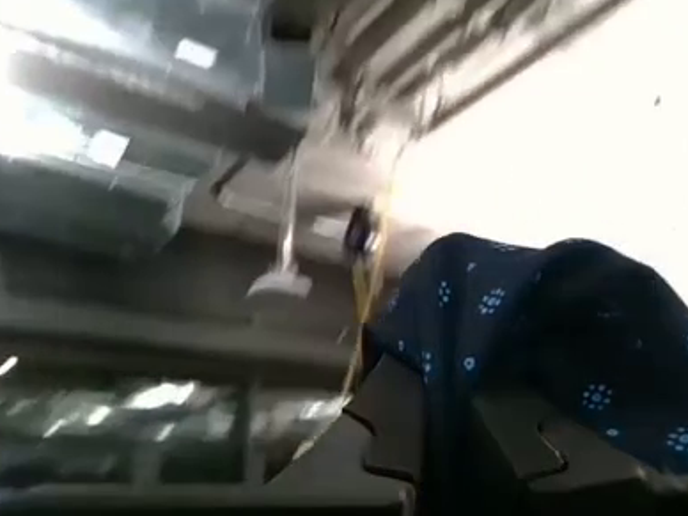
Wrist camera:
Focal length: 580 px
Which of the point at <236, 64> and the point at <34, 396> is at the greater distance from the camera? The point at <34, 396> is more distant.
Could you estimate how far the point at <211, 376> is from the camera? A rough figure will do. Close to 331 centimeters.
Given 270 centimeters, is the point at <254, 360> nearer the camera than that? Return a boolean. false
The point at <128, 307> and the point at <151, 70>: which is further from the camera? The farther one is the point at <128, 307>.
